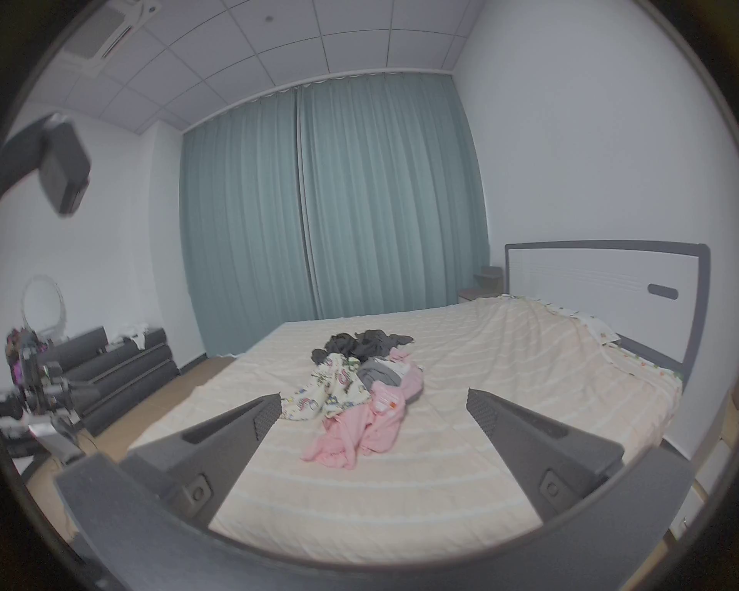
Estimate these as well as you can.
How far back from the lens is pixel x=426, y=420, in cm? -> 48.3 cm
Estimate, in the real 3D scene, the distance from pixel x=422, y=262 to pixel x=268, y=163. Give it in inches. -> 70.2 in
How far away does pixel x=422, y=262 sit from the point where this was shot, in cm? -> 176.5 cm
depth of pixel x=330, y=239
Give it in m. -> 1.741 m
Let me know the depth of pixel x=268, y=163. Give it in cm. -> 160.8 cm
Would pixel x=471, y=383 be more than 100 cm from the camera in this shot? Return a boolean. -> false
